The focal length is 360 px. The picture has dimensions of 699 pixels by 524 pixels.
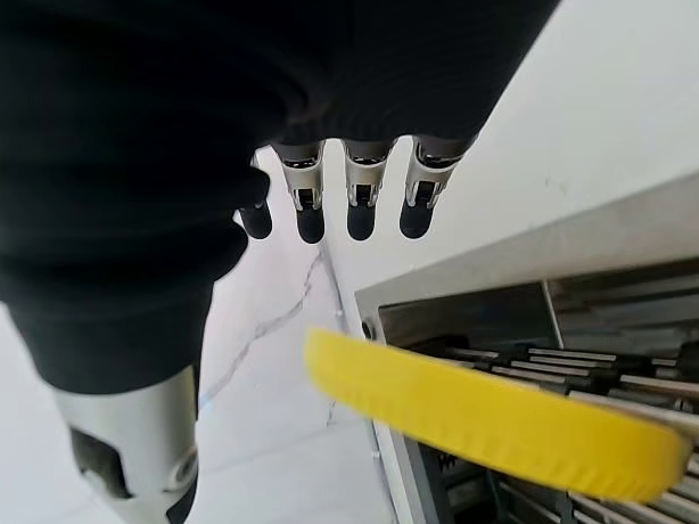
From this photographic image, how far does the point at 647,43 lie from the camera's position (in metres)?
0.131

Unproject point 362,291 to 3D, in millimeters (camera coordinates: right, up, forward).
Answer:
(17, -41, 493)

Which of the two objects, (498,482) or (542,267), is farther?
(498,482)

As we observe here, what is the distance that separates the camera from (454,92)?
0.255 ft

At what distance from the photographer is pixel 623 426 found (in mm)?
112

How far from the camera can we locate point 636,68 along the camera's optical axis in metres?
0.136

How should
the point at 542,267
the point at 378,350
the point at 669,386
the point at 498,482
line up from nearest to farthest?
the point at 378,350, the point at 669,386, the point at 542,267, the point at 498,482

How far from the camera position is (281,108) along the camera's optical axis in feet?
0.202

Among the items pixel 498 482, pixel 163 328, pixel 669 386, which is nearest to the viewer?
pixel 163 328

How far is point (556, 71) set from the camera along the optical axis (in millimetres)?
169

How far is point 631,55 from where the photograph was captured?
0.449 feet

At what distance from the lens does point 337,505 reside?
47.2 cm

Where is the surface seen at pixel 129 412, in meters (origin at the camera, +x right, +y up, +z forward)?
(-0.041, -0.028, 0.063)

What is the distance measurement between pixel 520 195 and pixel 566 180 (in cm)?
3.1

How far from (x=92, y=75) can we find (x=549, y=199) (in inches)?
7.80

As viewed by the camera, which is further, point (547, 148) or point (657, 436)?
point (547, 148)

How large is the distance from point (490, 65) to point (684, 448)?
5.50 inches

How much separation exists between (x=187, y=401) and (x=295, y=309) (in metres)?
0.414

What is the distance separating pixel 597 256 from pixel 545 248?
0.097ft

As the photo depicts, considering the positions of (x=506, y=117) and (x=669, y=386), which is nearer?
(x=669, y=386)

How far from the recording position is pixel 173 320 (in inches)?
2.32

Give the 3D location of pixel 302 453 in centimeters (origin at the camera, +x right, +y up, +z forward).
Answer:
(-6.4, -25.9, 46.5)

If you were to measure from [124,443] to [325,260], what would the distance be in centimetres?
43.6
